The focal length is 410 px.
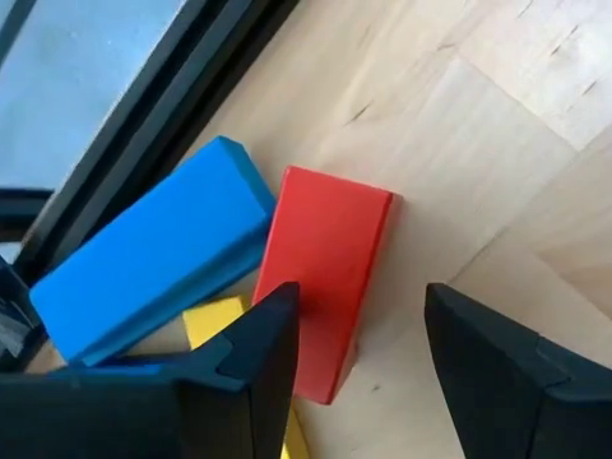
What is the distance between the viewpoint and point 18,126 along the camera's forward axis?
1294 millimetres

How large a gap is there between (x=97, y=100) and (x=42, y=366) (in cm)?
120.8

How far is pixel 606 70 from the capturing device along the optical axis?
11.2cm

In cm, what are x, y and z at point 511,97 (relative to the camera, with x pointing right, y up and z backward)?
(6.1, 3.9, -12.0)

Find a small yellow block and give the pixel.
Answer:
[213, 323]

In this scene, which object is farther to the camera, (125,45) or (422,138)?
(125,45)

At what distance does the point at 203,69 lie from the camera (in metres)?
0.134

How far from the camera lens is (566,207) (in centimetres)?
11.7

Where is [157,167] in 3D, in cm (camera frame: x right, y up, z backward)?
(-5.4, 2.2, -15.0)

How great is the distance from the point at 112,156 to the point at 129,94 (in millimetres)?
22

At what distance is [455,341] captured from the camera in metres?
0.084

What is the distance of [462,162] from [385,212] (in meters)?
0.035

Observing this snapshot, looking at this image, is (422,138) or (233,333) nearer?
(233,333)

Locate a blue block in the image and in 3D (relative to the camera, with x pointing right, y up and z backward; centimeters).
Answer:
[145, 276], at (-4.9, -1.4, -12.7)

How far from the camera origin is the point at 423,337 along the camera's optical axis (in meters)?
0.131

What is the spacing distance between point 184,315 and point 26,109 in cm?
145.9

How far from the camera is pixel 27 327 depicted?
0.476 feet

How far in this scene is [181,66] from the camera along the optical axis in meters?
0.135

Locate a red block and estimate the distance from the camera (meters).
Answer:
[318,364], 0.115 meters

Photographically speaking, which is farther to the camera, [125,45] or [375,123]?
[125,45]
